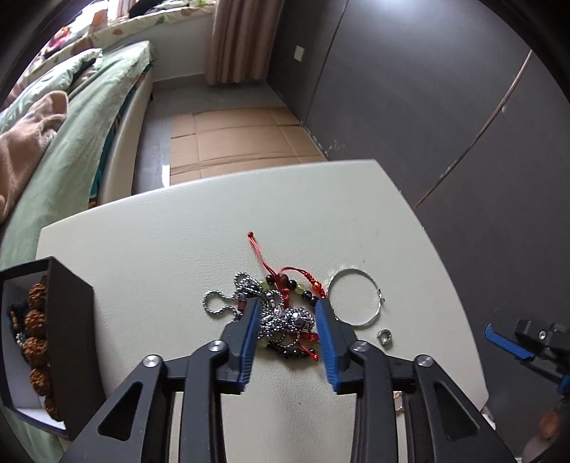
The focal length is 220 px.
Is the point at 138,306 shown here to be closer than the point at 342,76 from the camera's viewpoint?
Yes

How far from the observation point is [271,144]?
3.077 feet

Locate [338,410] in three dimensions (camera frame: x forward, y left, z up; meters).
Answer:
(0.128, -0.039, -0.122)

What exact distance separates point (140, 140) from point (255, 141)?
0.595 meters

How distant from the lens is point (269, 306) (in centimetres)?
15.3

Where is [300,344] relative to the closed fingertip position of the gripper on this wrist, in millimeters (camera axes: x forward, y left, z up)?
(14, -10, -34)

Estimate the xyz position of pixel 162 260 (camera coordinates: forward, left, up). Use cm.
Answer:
(15.5, 9.9, -1.1)

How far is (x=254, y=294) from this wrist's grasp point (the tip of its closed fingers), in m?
0.033

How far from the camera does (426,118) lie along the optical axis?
44.1 cm

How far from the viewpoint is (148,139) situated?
824 millimetres

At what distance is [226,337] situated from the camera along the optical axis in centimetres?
8.5

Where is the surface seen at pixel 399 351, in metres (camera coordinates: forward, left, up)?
(0.157, -0.098, -0.091)

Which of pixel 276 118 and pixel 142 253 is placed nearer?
pixel 142 253

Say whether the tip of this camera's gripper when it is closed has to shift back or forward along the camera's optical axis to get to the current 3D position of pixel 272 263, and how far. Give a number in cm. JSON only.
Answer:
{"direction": "forward", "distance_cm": 4.4}

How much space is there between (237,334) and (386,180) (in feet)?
0.840

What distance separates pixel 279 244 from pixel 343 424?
15.7cm

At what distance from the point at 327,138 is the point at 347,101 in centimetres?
21.9

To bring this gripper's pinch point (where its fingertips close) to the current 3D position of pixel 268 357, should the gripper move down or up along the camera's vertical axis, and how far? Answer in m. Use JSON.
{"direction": "down", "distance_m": 0.043}

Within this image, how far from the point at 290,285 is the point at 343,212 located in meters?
0.098

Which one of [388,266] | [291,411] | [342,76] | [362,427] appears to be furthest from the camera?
[342,76]

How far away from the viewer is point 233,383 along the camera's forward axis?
2.54 inches

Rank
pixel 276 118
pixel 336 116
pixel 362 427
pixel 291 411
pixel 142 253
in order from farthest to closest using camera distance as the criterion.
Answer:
pixel 276 118 → pixel 336 116 → pixel 142 253 → pixel 291 411 → pixel 362 427

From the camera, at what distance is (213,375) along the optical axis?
0.063 meters

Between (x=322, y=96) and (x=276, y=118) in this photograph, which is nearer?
(x=322, y=96)

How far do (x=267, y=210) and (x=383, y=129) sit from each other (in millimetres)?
642

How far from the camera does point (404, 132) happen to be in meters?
0.531

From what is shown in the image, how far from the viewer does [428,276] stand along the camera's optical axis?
19.8 centimetres
